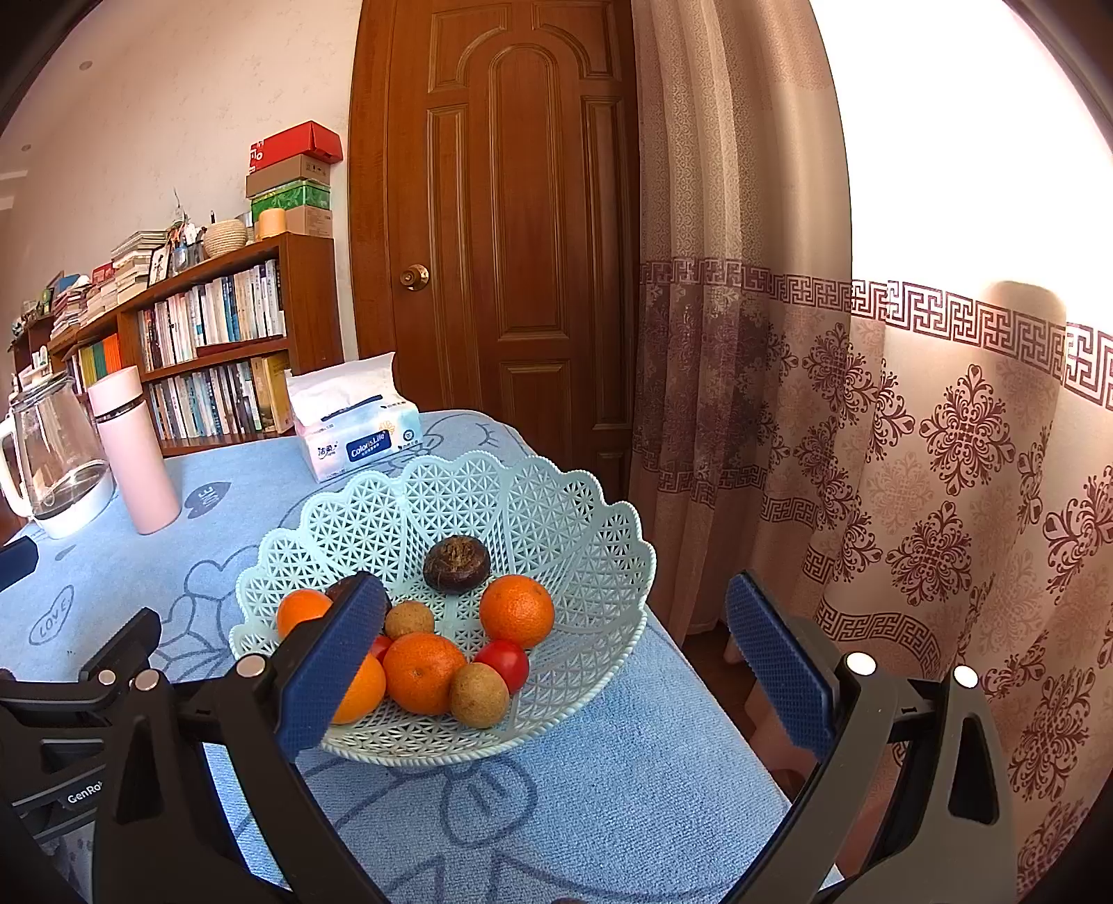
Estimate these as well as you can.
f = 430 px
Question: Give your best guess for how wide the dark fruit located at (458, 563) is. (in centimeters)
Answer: Roughly 4 cm.

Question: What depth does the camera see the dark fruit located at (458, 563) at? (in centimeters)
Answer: Roughly 24 cm.

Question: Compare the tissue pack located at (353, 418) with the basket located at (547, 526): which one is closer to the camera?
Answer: The basket.

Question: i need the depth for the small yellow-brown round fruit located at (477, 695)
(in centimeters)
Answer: Roughly 15 cm.

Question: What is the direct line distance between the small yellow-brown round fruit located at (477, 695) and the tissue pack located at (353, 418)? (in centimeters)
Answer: Roughly 33 cm.

